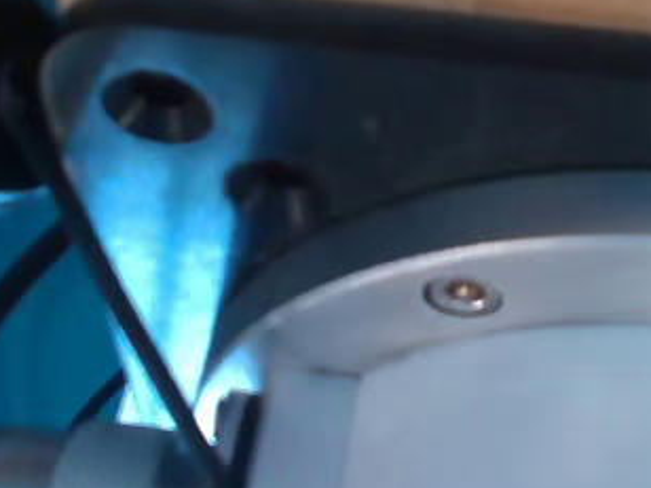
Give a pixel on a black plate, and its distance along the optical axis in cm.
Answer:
(639,98), 12.0 cm

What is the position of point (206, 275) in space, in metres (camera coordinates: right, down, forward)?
(-0.014, 0.004, 0.159)

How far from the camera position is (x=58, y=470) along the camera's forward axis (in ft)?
0.51

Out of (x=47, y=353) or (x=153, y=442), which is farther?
(x=47, y=353)

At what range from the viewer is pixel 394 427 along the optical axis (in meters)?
0.14

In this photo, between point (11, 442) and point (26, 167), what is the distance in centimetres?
3.5

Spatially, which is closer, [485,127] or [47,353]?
[485,127]

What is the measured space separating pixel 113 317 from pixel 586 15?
0.06 m

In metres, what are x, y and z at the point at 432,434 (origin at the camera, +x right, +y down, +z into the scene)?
(0.011, 0.020, 0.135)

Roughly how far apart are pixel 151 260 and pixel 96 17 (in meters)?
0.04

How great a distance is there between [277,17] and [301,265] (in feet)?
0.10

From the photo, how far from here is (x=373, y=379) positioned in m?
0.15

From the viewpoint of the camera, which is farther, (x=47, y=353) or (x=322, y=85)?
(x=47, y=353)

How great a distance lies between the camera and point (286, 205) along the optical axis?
0.14 metres

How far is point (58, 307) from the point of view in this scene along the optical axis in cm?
97.2

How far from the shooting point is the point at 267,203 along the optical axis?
144 mm

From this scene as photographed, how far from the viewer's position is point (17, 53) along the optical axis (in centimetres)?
14.3

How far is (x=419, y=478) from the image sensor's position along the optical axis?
5.23 inches
